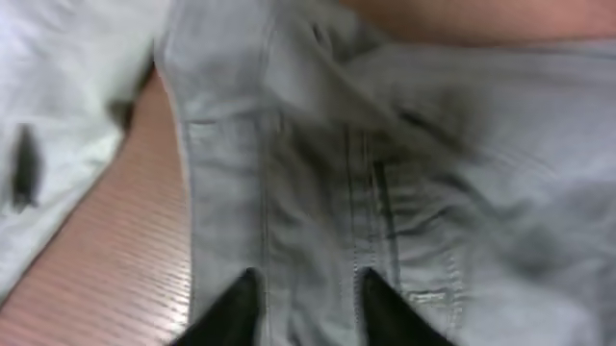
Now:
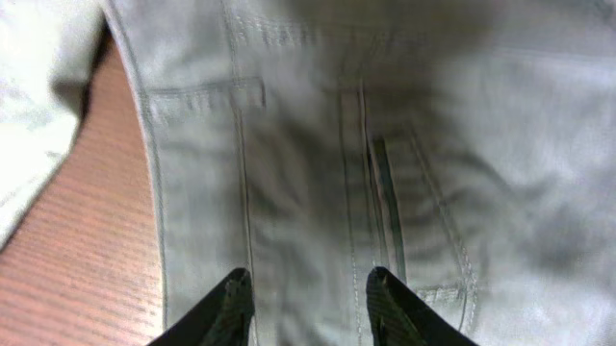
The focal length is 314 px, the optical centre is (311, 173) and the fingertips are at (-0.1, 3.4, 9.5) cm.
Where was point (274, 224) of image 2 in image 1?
[287, 232]
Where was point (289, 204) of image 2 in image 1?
[301, 215]
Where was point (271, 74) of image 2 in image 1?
[289, 106]
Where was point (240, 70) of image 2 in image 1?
[264, 103]
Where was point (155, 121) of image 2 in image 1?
[193, 143]
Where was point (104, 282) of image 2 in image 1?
[132, 278]
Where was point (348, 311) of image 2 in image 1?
[349, 311]
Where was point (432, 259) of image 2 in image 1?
[423, 267]
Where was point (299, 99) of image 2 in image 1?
[311, 125]
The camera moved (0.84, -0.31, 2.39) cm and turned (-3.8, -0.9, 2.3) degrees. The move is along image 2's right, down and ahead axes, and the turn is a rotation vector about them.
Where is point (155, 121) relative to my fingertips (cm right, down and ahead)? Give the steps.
Same point in image 1: (193, 143)
Lens distortion: small
With the camera's turn undone = (193, 143) rotated by (3.8, 0.9, -2.3) degrees = (196, 127)
Disparity in x = 196 − 155 = 41 px
Pixels from centre = 196 − 311 = -115 px
Depth = (focal length × move right − pixels from centre × move ahead) / disparity = (314 × 0.84 − (-115) × 2.39) / 41 = (263.76 − (-274.85)) / 41 = 538.61 / 41 = 13.1 cm
Right of the camera = (x − centre x) × depth / focal length = (155 − 311) × 13.1 / 314 = -6.5 cm
Down from the camera = (y − centre y) × depth / focal length = (121 − 173) × 13.1 / 314 = -2.2 cm
From the fingertips = (right, down, depth) − fingertips = (-6.5, -2.2, 13.1) − (-0.1, 3.4, 9.5) = (-6.4, -5.6, 3.6) cm
Would closing now pinch that exact spot? no
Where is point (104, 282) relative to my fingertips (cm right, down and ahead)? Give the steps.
Same point in image 1: (132, 278)
Lens distortion: small
With the camera's turn undone = (132, 278) rotated by (3.8, 0.9, -2.3) degrees = (146, 261)
Disparity in x = 146 − 104 = 42 px
Pixels from centre = 146 − 311 = -165 px
Depth = (focal length × move right − pixels from centre × move ahead) / disparity = (314 × 0.84 − (-165) × 2.39) / 42 = (263.76 − (-394.35)) / 42 = 658.11 / 42 = 15.7 cm
Right of the camera ≈ -10.5 cm
Down from the camera ≈ 5.5 cm
From the fingertips = (right, down, depth) − fingertips = (-10.5, 5.5, 15.7) − (-0.1, 3.4, 9.5) = (-10.4, 2.1, 6.2) cm
Would closing now pinch that exact spot? no
